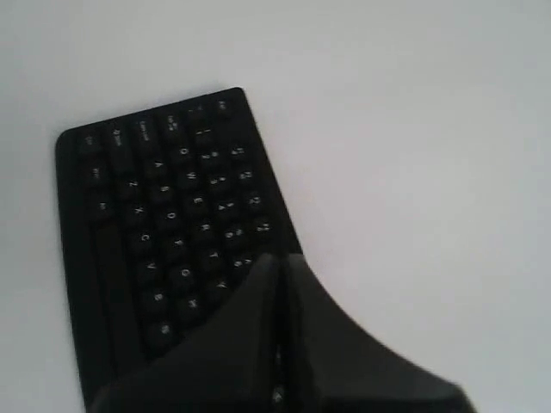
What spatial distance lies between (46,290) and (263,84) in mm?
210

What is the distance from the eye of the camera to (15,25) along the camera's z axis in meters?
0.343

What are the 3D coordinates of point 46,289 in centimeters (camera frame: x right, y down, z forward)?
(-14.3, 6.3, 26.9)

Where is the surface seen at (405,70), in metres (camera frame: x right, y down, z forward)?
(0.106, -0.096, 0.347)

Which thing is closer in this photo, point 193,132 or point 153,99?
point 193,132

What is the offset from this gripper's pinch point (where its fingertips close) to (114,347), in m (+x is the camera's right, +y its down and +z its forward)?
(-0.093, 0.057, 0.124)

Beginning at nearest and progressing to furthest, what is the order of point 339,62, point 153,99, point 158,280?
1. point 158,280
2. point 153,99
3. point 339,62

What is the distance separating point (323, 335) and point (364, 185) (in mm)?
242

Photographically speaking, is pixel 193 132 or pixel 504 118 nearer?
pixel 193 132

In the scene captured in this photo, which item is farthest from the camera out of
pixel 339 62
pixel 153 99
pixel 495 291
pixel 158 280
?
pixel 339 62

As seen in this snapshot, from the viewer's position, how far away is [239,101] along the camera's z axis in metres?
0.311

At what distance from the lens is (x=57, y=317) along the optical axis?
263 mm

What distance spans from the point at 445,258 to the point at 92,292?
229 millimetres

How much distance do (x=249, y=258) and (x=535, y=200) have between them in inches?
8.39

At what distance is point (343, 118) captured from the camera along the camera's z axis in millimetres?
329

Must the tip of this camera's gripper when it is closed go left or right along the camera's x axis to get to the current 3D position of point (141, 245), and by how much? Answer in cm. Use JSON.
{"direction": "left", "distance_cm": 8.5}

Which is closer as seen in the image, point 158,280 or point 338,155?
point 158,280

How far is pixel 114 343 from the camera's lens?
9.64 inches

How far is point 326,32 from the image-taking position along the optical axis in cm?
35.8

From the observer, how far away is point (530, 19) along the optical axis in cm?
37.5

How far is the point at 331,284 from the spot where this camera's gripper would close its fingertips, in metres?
0.166

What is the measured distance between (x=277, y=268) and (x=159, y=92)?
0.851ft

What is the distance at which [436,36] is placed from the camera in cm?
36.2

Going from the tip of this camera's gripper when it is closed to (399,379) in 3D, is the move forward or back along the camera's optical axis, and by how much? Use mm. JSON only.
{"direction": "back", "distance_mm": 62}

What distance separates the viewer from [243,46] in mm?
349

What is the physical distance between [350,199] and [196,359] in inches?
9.79

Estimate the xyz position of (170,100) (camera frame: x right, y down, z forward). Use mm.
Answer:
(-80, -68, 327)
